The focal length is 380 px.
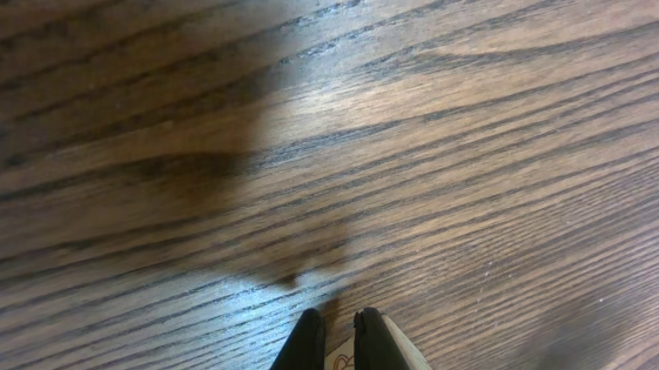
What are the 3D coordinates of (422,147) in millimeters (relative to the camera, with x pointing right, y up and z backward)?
(24, 10, -99)

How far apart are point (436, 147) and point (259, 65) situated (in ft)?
0.164

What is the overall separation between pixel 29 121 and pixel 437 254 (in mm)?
105

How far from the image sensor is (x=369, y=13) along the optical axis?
0.082 metres

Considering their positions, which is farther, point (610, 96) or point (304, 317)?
point (610, 96)

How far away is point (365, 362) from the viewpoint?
0.220 ft

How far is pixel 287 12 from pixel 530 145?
78 mm

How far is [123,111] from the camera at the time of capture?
2.98 inches

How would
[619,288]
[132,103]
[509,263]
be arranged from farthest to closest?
[619,288] > [509,263] > [132,103]

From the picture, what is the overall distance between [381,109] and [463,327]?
3.48 inches

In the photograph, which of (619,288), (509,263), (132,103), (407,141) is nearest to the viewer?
(132,103)

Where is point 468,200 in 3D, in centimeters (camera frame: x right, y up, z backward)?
(4.1, -0.4, -11.1)

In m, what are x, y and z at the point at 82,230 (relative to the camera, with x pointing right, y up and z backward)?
(-0.053, -0.010, -0.082)

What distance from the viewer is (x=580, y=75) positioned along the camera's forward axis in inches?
4.15

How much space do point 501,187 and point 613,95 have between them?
4.3 centimetres

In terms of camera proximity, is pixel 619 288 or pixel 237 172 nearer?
pixel 237 172

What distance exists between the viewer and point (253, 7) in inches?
2.96

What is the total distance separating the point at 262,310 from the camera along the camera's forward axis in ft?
0.344

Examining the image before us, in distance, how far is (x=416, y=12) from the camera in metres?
0.085

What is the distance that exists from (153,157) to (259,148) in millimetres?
22

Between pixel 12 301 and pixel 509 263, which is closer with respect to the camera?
pixel 12 301

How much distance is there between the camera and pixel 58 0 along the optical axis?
0.066 m

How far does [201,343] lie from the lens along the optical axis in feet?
0.338
